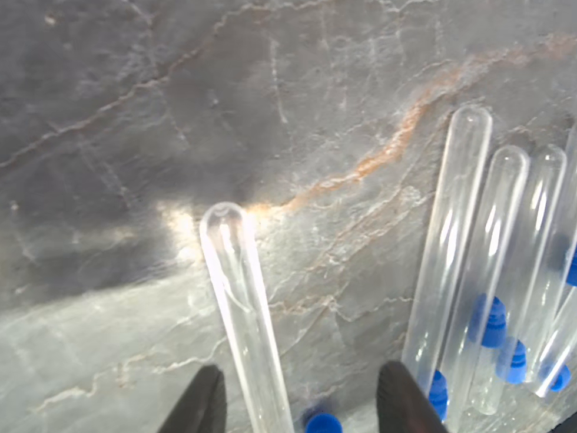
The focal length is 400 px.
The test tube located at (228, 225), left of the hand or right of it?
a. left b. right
a
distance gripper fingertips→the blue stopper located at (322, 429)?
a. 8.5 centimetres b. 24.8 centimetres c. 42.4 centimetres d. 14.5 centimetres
a
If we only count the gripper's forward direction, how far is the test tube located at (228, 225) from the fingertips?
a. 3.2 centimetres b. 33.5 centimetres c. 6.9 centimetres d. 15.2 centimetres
a
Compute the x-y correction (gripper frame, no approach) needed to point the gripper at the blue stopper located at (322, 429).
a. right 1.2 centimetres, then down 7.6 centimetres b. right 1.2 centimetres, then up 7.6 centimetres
a
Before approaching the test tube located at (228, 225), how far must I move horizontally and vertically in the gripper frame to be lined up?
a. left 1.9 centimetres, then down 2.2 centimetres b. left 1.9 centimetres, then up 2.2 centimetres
b
